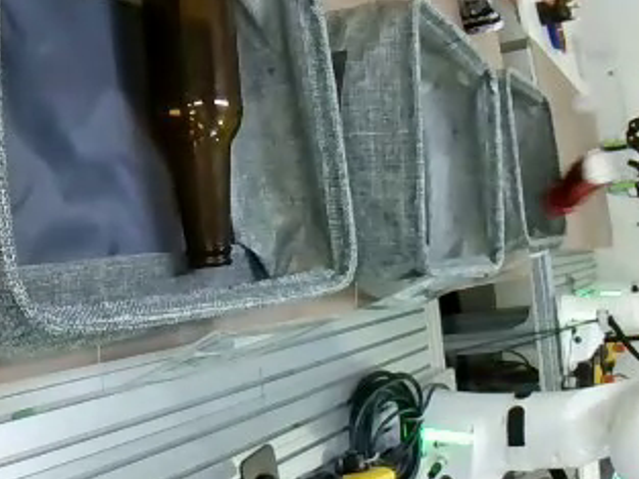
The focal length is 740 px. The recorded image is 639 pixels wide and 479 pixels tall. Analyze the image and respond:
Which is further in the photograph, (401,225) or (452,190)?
(452,190)

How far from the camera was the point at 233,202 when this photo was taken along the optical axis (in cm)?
48.8

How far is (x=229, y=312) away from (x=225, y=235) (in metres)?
0.085

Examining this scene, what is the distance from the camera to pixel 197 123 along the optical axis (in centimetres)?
41.3

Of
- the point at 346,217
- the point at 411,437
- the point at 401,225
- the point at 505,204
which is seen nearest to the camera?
the point at 346,217

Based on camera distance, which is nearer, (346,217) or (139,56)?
(139,56)

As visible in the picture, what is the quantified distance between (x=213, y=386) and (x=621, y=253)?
2892 mm

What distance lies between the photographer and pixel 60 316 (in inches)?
10.23

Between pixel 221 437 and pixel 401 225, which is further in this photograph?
pixel 221 437

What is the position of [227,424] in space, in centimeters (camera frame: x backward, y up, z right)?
(-68.6, -17.7, -8.7)

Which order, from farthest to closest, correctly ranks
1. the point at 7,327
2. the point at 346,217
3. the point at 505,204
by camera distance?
1. the point at 505,204
2. the point at 346,217
3. the point at 7,327

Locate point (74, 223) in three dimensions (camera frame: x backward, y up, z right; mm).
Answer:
(-367, 10, -125)

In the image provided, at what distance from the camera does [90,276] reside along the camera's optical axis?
368 mm

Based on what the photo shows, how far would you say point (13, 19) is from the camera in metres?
0.346

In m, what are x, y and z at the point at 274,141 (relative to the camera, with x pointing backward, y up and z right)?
(-0.514, 0.069, -0.031)

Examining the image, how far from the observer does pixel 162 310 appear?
308 mm

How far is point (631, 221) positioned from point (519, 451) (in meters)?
2.466

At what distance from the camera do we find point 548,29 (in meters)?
2.092

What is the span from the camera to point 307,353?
825 mm

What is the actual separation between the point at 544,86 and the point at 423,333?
1045mm

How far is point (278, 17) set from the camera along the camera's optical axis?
501 mm

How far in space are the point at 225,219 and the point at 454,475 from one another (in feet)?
2.315

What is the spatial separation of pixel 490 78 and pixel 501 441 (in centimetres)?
50.2
